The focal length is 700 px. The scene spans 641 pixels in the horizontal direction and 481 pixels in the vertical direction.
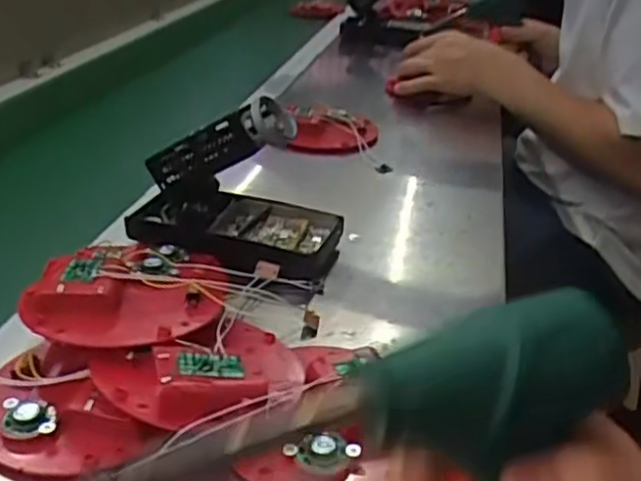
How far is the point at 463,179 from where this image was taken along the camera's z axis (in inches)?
35.53

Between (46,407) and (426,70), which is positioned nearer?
(46,407)

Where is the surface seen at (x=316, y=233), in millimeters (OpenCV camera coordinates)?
(-3, -6, 575)

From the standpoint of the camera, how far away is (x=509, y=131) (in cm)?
99.6

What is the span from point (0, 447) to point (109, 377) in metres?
0.066

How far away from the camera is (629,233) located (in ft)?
2.976

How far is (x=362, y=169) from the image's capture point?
2.777 feet

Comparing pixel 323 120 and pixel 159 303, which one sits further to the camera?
pixel 323 120

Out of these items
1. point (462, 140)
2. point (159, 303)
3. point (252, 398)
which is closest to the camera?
point (252, 398)

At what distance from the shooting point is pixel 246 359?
39.8 centimetres

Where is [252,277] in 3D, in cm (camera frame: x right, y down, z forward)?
(-5.1, 2.8, 52.8)

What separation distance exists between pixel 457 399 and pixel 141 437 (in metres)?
0.213

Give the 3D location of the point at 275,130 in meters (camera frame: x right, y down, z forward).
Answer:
(-0.035, -0.084, 0.537)

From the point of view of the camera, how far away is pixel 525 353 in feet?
0.706

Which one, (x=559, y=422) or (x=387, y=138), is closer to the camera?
(x=559, y=422)

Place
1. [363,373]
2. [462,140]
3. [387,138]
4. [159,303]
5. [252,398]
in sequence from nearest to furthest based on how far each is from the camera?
[363,373] → [252,398] → [159,303] → [387,138] → [462,140]

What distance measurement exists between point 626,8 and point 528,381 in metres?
0.654

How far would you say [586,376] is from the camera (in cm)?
22.1

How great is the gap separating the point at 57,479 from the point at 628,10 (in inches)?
27.88

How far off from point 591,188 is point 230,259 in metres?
0.589

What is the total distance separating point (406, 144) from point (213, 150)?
1.192ft

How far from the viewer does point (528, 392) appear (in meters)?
0.218

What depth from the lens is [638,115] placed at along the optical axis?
0.738 meters
